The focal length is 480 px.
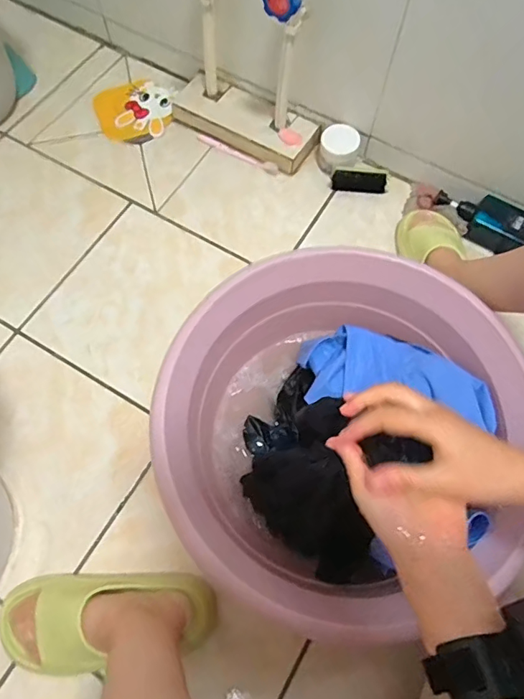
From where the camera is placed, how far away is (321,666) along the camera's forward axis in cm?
62.8

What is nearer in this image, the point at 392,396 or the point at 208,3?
the point at 392,396

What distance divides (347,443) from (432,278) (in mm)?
314

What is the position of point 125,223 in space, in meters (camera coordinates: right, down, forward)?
(-0.244, -0.226, 0.866)

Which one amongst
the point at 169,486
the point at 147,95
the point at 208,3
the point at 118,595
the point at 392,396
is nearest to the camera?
the point at 392,396

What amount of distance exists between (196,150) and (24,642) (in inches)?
33.03

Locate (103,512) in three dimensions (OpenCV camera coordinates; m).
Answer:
(-0.226, 0.233, 0.689)

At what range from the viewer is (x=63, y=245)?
0.85 meters

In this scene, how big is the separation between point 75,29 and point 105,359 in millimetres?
805

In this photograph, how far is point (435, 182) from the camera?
89.5cm

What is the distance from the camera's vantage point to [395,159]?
35.57 inches

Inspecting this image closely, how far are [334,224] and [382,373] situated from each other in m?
0.36

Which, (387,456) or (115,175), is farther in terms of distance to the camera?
(115,175)

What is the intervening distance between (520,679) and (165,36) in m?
1.11

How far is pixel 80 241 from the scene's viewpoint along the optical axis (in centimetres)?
85.0

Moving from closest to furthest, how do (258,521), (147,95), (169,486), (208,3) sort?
(169,486)
(258,521)
(208,3)
(147,95)

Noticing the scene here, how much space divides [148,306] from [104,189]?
27.1cm

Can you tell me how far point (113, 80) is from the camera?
102.4cm

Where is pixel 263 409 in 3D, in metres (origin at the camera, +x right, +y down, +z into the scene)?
(0.002, 0.090, 0.725)

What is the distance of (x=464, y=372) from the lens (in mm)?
630

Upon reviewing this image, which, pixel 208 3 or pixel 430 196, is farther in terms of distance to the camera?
pixel 430 196

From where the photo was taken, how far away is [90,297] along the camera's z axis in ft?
2.66

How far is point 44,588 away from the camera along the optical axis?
60.4 cm
